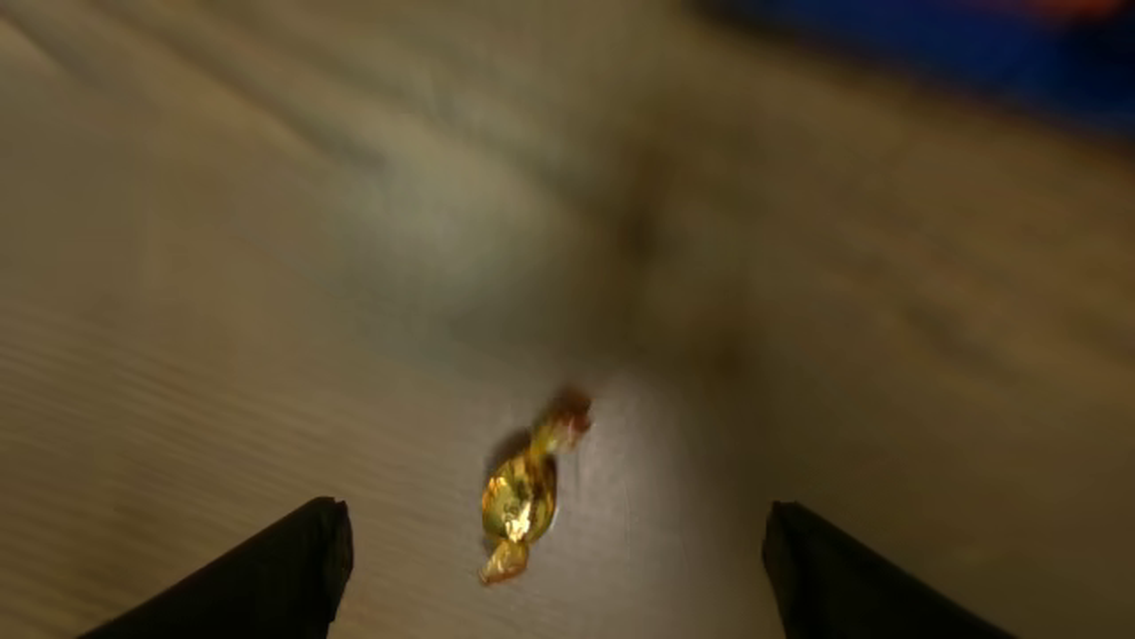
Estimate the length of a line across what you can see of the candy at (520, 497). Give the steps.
Actual span: about 6.6 cm
Opposite edges: (486, 583), (563, 390)
Apparent span = sqrt((563 - 486)^2 + (583 - 390)^2) = 208 px
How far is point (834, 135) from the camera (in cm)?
15.5
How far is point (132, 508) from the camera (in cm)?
18.5
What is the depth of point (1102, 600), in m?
0.173
